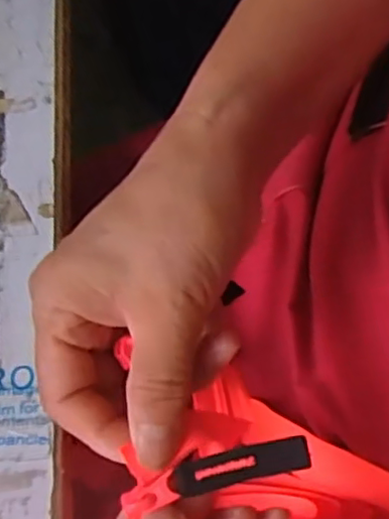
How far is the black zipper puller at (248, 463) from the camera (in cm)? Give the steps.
Endpoints: (167, 482), (308, 449)
Real span ≈ 5.1 cm
Apparent span = √((308 − 167)² + (482 − 449)²) = 145 px
Focal length ≈ 650 px
Distance from the camera = focal length × real span / apparent span = 650 × 5.1 / 145 = 22.9 cm
